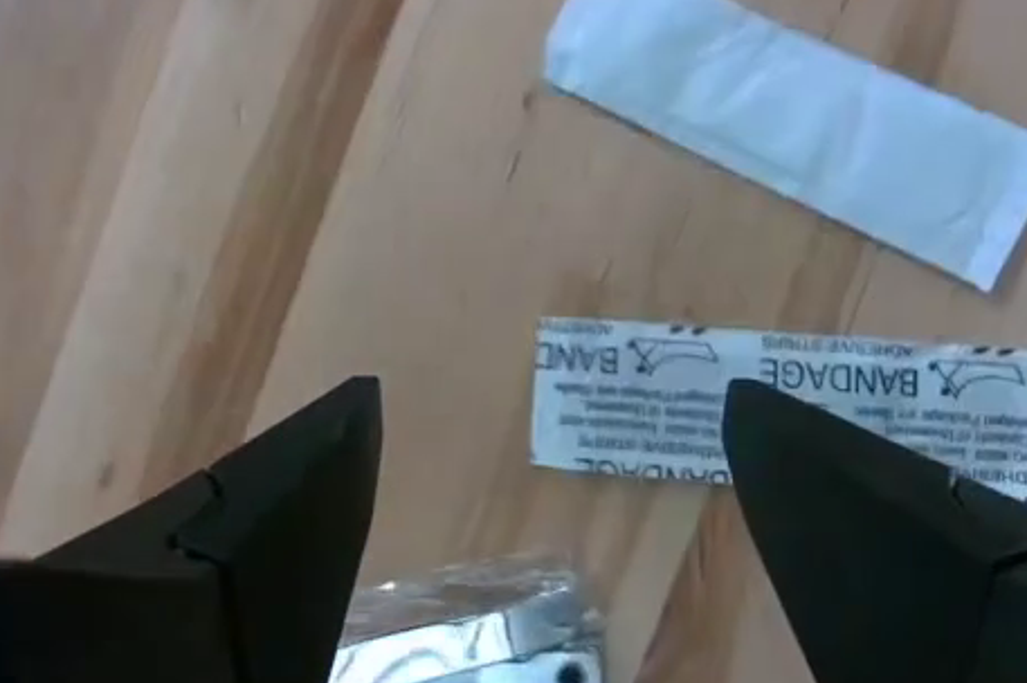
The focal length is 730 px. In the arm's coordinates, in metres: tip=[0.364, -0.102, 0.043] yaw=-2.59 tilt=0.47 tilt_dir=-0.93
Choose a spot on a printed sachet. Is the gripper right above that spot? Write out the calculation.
Printed sachet: at (661, 403)
Where the gripper would land: (547, 415)
Offset right in the picture ≈ 0.021 m
Offset up in the picture ≈ 0.002 m
Picture right, in the arm's axes = (cos(yaw), sin(yaw)) = (cos(-2.59), sin(-2.59)) = (-0.852, -0.524)
Picture up, in the arm's axes = (-sin(yaw), cos(yaw)) = (0.524, -0.852)
Move = offset right · picture right + offset up · picture up = 0.021 · (-0.852, -0.524) + 0.002 · (0.524, -0.852) = (-0.017, -0.013) m
New position = tip + move = (0.364, -0.102) + (-0.017, -0.013) = (0.347, -0.115) m
Distance to move = √((-0.017)² + (-0.013)²) = 0.021 m
Lined up (within 0.02 m)? 0.021 ≥ 0.02, so no
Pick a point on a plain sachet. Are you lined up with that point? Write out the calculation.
Plain sachet: at (801, 115)
Where the gripper would land: (547, 415)
Offset right in the picture ≈ 0.047 m
Offset up in the picture ≈ 0.055 m
Picture right, in the arm's axes = (cos(yaw), sin(yaw)) = (cos(-2.59), sin(-2.59)) = (-0.852, -0.524)
Picture up, in the arm's axes = (-sin(yaw), cos(yaw)) = (0.524, -0.852)
Move = offset right · picture right + offset up · picture up = 0.047 · (-0.852, -0.524) + 0.055 · (0.524, -0.852) = (-0.011, -0.071) m
New position = tip + move = (0.364, -0.102) + (-0.011, -0.071) = (0.353, -0.173) m
Distance to move = √((-0.011)² + (-0.071)²) = 0.072 m
Lined up (within 0.02 m)? 0.072 ≥ 0.02, so no
